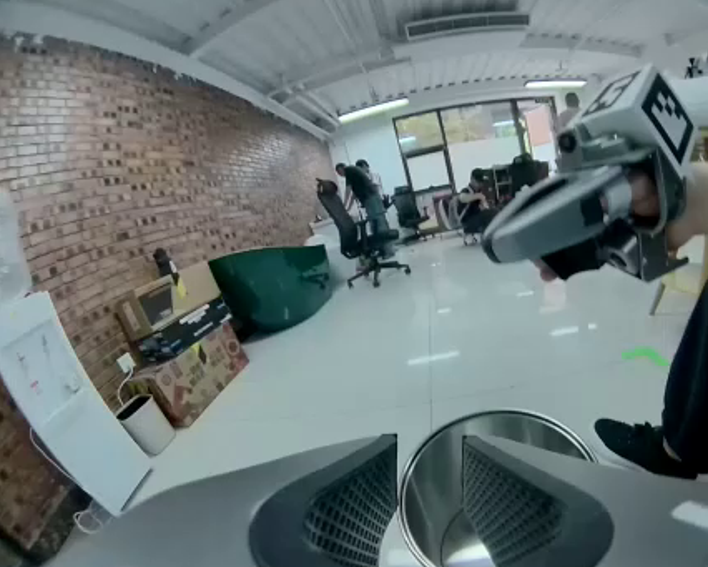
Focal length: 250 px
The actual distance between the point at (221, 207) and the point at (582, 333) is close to 9.1 feet.
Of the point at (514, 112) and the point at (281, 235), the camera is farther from the point at (514, 112).
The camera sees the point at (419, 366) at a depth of 3.2 feet.
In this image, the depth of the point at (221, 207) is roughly 7.5 feet.
